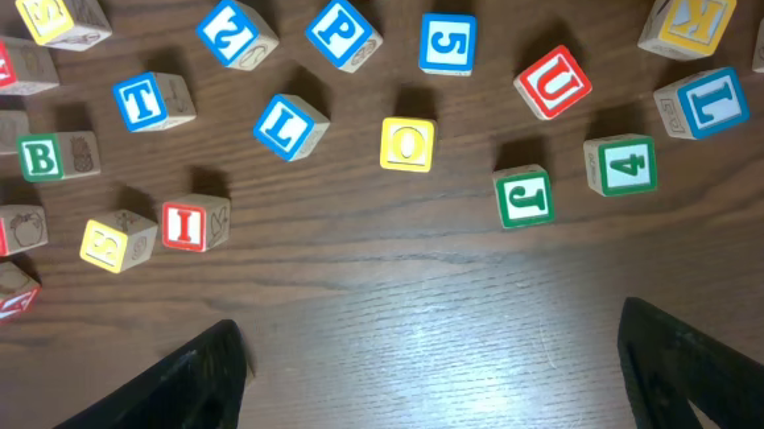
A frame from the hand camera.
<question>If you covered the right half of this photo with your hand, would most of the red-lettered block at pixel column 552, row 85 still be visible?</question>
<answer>no</answer>
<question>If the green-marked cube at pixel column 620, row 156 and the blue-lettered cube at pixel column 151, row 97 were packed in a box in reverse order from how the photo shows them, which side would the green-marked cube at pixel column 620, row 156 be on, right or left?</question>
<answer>left</answer>
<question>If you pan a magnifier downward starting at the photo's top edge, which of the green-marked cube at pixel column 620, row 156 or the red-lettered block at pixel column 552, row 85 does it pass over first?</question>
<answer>the red-lettered block</answer>
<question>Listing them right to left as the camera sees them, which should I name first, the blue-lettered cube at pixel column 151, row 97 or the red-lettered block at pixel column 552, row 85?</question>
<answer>the red-lettered block</answer>
